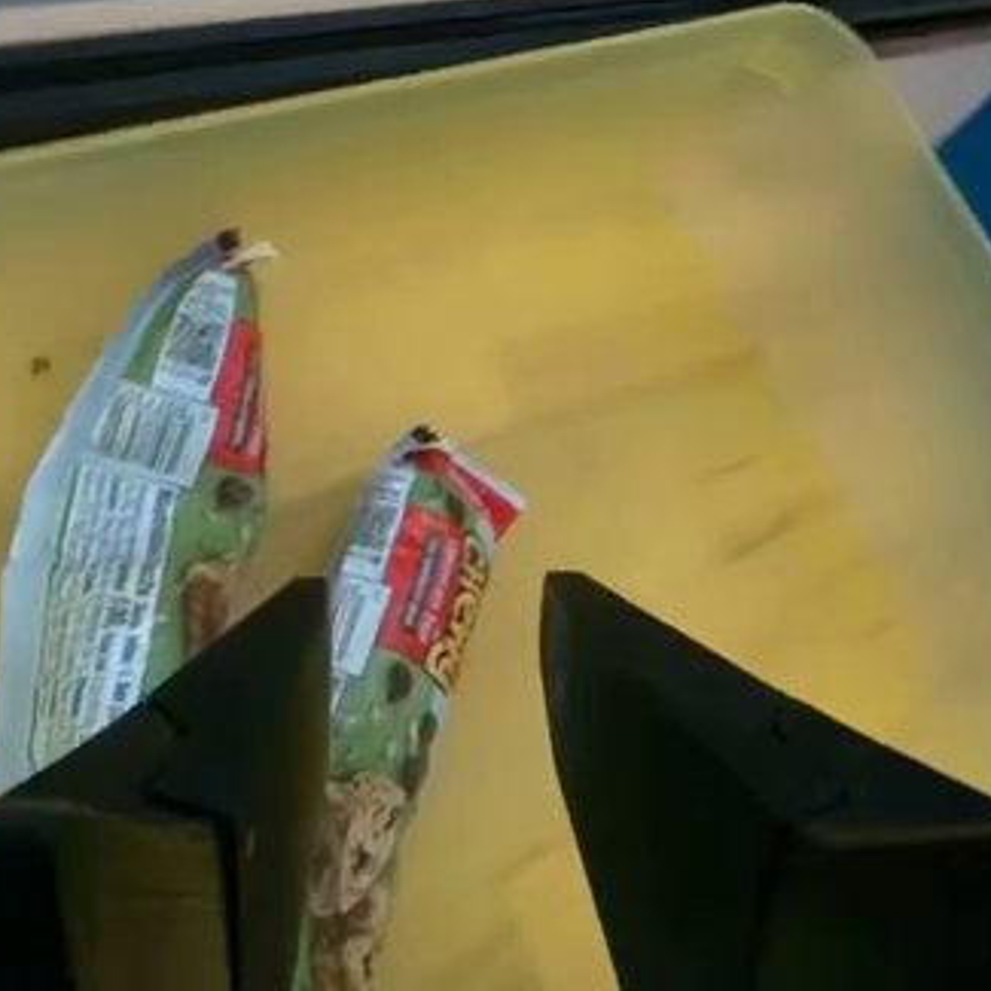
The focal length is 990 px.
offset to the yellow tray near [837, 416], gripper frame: 13.1 cm to the right, 3.3 cm down, 17.9 cm forward
